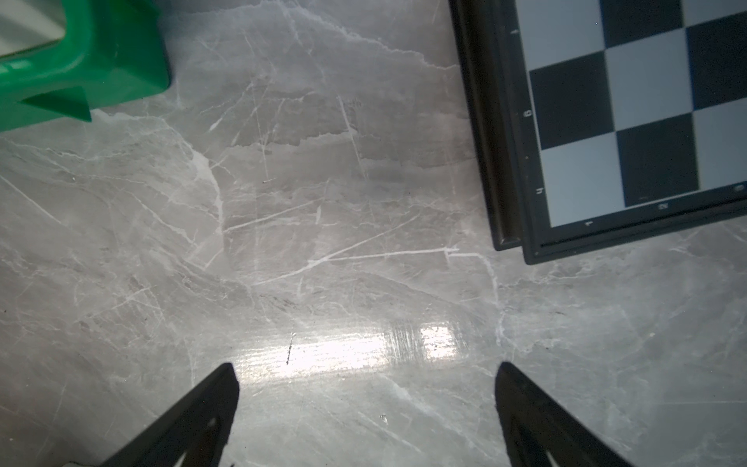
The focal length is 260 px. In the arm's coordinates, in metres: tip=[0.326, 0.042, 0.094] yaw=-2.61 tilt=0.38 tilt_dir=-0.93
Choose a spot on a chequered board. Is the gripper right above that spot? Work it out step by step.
Chequered board: at (636, 69)
Where the gripper would land: (372, 297)
Gap right in the image ≈ 0.123 m
Gap up in the image ≈ 0.119 m
Image right, in the arm's axes = (cos(yaw), sin(yaw)) = (cos(-2.61), sin(-2.61)) = (-0.862, -0.507)
Image up, in the arm's axes = (-sin(yaw), cos(yaw)) = (0.507, -0.862)
Move = gap right × image right + gap up × image up = 0.123 × (-0.862, -0.507) + 0.119 × (0.507, -0.862) = (-0.046, -0.165) m
Target = tip + move = (0.326, 0.042) + (-0.046, -0.165) = (0.280, -0.123) m
Distance to move = √((-0.046)² + (-0.165)²) = 0.171 m
Lined up (within 0.02 m)? 0.171 ≥ 0.02, so no
